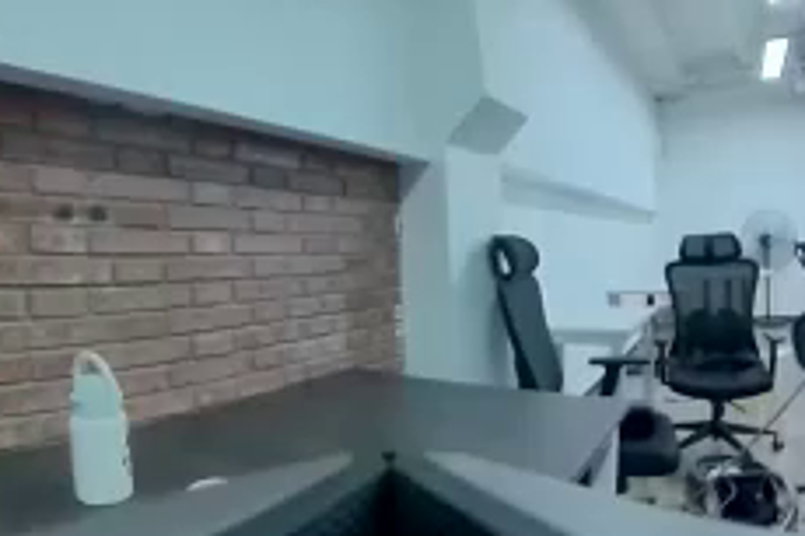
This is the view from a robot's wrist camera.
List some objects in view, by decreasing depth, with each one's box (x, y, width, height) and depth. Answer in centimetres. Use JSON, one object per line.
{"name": "black office chair", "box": [662, 235, 118, 220], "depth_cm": 248.8}
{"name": "black office chair", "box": [490, 235, 192, 255], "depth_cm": 141.5}
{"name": "white water bottle", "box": [70, 350, 63, 158], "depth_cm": 65.2}

